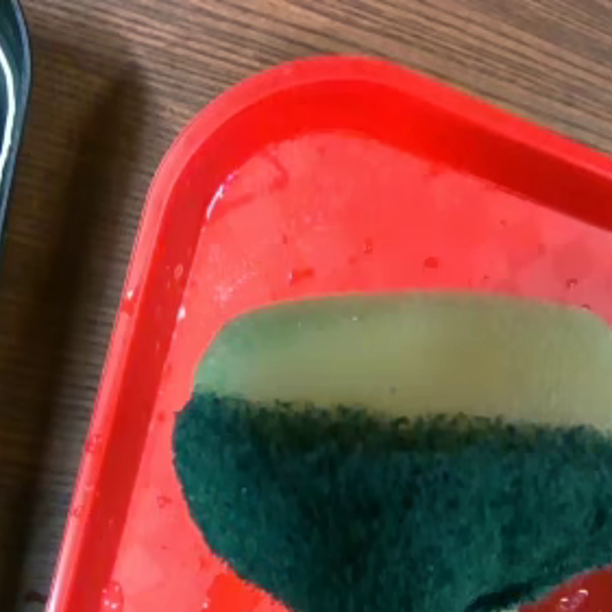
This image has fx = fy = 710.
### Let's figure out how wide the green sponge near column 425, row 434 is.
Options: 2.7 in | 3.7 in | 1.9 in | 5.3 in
1.9 in

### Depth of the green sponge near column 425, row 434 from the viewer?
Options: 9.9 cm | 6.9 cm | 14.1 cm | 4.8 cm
6.9 cm

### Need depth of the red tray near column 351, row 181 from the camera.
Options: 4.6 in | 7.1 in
7.1 in

